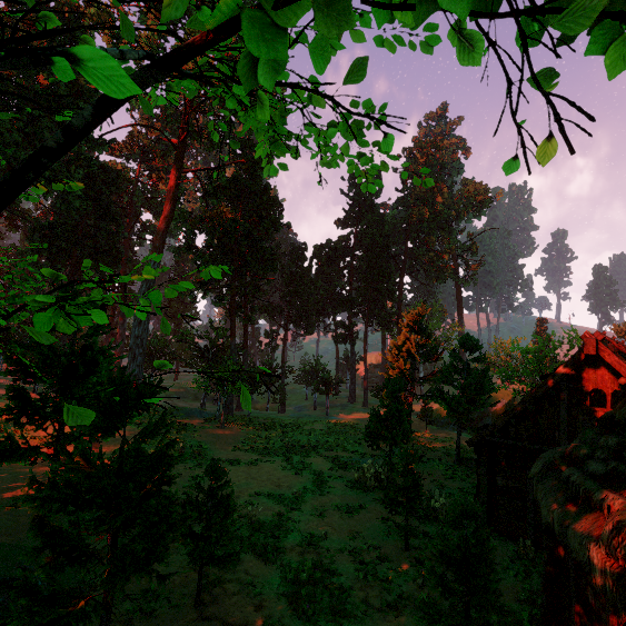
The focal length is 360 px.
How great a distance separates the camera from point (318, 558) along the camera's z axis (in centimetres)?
1207

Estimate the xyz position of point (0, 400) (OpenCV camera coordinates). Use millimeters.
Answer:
(-20825, 5919, 24718)

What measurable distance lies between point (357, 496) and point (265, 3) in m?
19.7

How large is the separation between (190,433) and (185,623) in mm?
18085

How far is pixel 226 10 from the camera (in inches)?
83.5

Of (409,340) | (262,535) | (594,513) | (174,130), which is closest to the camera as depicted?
(594,513)

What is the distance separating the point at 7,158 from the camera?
102 ft

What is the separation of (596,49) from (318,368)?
48472 millimetres

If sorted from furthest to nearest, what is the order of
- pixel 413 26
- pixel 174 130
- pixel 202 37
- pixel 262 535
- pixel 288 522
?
1. pixel 174 130
2. pixel 288 522
3. pixel 262 535
4. pixel 413 26
5. pixel 202 37

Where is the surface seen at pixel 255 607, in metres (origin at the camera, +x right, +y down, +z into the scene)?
(-1.54, 7.96, 9.52)

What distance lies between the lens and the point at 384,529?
14486mm

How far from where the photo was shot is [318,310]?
180 ft

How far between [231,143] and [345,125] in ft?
12.2

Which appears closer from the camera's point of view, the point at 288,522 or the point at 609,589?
the point at 609,589

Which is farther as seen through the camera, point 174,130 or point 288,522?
point 174,130

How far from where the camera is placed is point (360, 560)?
39.0 feet

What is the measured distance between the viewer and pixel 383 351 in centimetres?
6255

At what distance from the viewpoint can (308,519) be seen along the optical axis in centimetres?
1513

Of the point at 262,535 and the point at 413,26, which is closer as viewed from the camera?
the point at 413,26

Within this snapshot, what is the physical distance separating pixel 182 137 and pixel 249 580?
37.5m

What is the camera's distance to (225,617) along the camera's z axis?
358 inches

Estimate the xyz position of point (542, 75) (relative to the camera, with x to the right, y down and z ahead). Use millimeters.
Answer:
(1625, -1680, 2477)

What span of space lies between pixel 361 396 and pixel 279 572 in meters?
45.6
